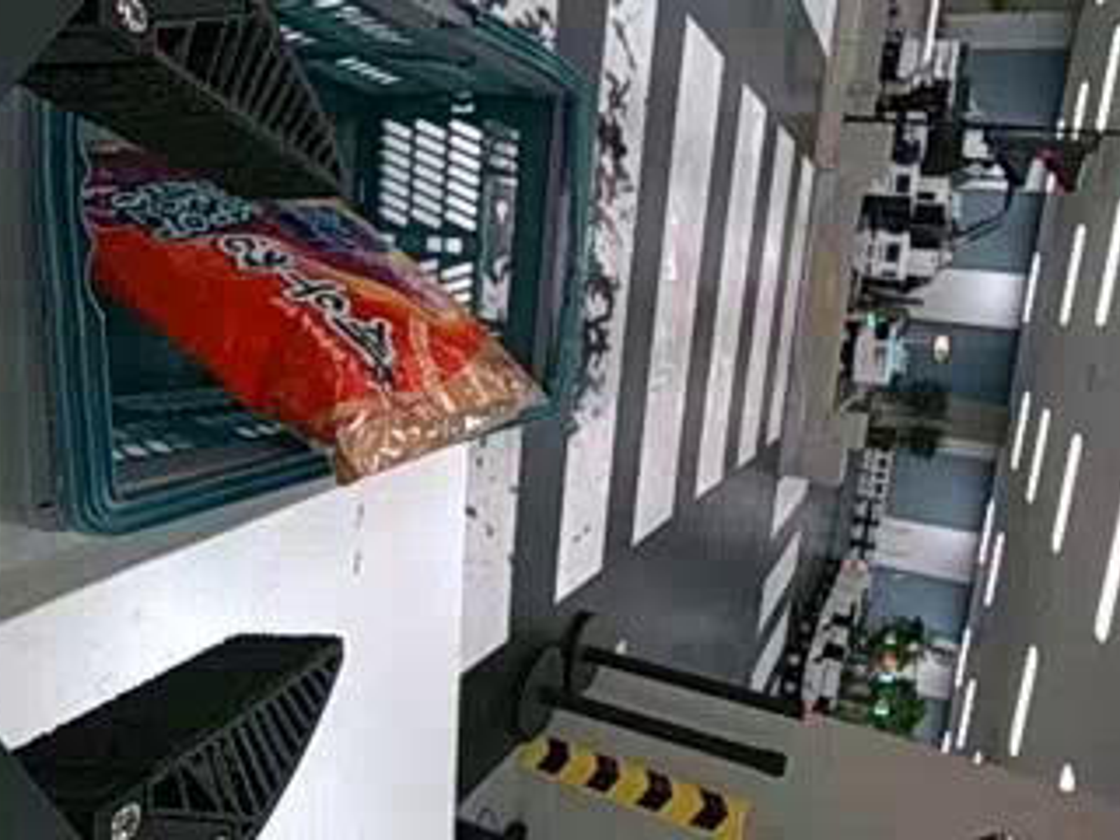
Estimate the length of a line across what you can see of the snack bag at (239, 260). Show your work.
Physical span ≈ 20.3 cm
Opposite edges: (99, 146), (460, 440)
Span in pixels = sqrt((460 - 99)^2 + (440 - 146)^2) = 466 px
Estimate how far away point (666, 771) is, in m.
2.57
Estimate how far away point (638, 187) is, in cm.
284.4
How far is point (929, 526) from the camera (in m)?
13.30
